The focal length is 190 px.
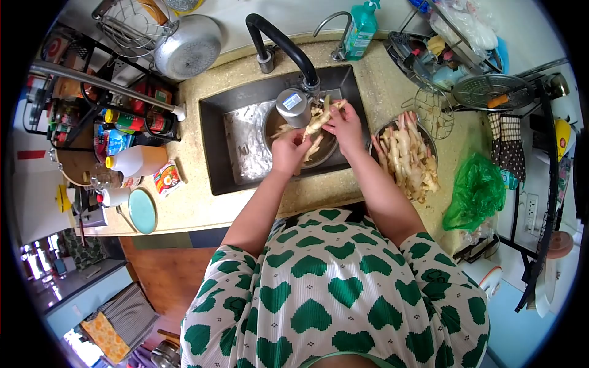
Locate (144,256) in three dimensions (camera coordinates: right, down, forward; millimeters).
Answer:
(-1789, 930, 1464)

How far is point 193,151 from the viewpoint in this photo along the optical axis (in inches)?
23.00

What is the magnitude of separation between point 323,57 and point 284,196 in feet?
1.601

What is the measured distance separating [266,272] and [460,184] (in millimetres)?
786

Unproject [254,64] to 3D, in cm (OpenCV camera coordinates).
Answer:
(-16.0, -38.4, 56.2)

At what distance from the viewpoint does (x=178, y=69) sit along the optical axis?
14.02 inches

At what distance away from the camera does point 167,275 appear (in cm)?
154.8

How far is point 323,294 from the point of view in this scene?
20.5 cm

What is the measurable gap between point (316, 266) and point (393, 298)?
11.6 centimetres

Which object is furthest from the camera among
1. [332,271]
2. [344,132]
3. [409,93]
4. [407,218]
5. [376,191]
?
[409,93]

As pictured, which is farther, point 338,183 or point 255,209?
point 338,183

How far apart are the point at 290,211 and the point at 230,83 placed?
0.476 metres

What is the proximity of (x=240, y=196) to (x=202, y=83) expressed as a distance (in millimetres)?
439

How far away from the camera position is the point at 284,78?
618mm

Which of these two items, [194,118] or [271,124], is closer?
[194,118]

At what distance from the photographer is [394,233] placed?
34.7 centimetres

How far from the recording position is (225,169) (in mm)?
820

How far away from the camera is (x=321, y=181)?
58.3 cm

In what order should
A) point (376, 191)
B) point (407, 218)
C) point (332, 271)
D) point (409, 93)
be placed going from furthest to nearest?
point (409, 93), point (376, 191), point (407, 218), point (332, 271)

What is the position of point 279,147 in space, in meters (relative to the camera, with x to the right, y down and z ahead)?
(-0.052, -0.069, 0.463)

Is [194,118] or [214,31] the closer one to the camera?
[214,31]

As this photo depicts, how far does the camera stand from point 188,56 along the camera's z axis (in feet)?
1.111

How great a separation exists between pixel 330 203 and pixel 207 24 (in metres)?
0.621
